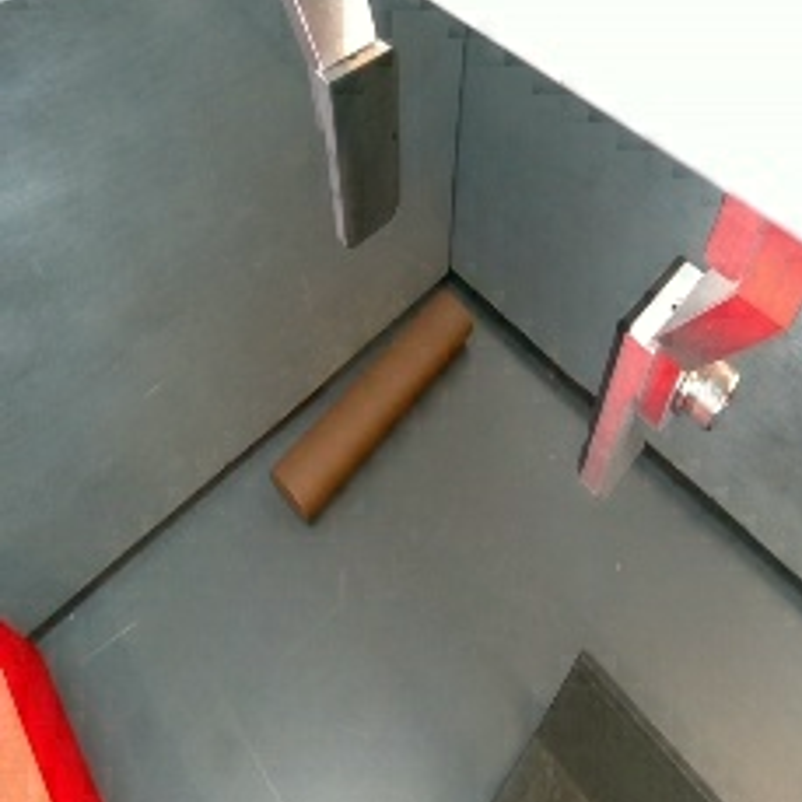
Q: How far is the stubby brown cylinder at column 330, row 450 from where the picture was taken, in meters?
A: 0.322
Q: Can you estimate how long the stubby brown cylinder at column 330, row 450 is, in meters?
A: 0.151
